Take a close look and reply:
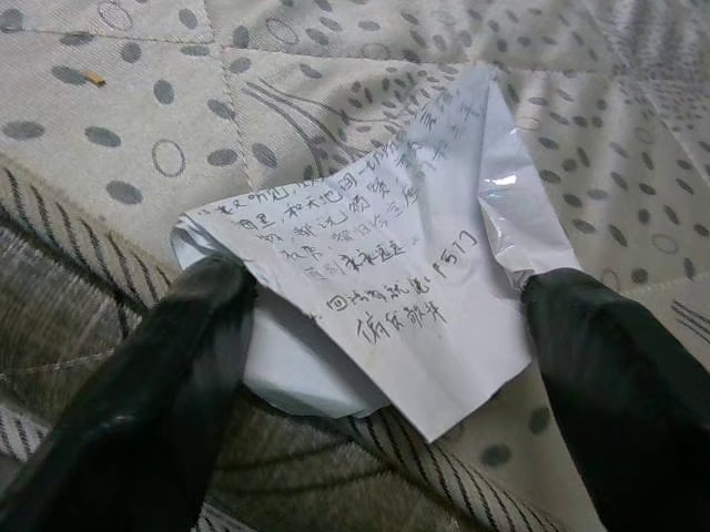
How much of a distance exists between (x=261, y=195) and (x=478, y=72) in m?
0.069

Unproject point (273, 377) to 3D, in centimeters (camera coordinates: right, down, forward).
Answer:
(-1.7, 2.4, 9.5)

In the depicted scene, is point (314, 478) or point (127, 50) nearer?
point (314, 478)

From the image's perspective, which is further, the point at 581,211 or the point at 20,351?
the point at 581,211

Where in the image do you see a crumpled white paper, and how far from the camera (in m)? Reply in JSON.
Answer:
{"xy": [366, 244], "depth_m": 0.110}

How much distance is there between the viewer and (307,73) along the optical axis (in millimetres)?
143

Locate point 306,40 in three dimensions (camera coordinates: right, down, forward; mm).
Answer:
(-15, -74, 149)

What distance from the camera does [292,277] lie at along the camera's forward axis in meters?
0.095

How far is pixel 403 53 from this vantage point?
0.163 metres

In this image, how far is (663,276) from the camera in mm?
155

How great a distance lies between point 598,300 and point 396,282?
4.2cm

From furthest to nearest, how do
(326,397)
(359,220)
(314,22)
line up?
(314,22), (359,220), (326,397)

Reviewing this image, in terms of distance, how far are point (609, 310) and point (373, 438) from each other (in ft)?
0.176

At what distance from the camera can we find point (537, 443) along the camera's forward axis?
10.9 centimetres

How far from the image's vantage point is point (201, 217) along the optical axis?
103 millimetres

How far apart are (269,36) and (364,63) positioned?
0.033 metres

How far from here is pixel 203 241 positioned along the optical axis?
102mm

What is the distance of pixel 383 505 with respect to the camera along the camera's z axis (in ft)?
0.323
